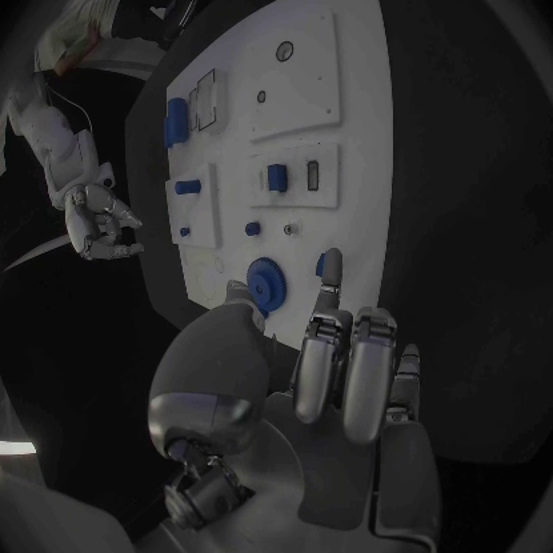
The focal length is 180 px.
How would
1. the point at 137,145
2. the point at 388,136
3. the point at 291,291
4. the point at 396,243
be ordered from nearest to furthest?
the point at 388,136 < the point at 396,243 < the point at 291,291 < the point at 137,145

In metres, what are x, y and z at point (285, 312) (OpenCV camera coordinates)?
(0.013, 0.040, 0.254)

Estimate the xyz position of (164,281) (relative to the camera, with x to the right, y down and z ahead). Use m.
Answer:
(-0.335, 0.009, 0.487)

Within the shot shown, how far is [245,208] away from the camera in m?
0.243

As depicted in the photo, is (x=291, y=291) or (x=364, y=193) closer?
(x=364, y=193)

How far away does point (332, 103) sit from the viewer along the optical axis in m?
0.140

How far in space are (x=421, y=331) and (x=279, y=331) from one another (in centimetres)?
19.4

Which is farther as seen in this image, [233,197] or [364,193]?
[233,197]

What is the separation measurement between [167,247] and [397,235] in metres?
0.478

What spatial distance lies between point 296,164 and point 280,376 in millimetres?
271

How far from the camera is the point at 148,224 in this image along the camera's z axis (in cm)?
46.1

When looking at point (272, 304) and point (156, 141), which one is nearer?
point (272, 304)

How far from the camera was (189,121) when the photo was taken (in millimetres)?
254

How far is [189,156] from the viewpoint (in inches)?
10.91

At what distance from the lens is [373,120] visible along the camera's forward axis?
0.132 metres

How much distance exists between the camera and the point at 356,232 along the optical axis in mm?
172

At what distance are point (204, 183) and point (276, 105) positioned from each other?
144 mm

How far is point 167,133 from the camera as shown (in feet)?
0.890

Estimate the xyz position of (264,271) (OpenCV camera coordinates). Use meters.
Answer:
(-0.016, -0.006, 0.238)

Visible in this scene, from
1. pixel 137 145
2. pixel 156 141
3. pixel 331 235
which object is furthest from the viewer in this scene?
pixel 137 145

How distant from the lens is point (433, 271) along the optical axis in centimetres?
14.0

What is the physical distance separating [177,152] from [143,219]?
29.8 cm

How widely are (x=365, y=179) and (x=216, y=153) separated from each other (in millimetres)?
209
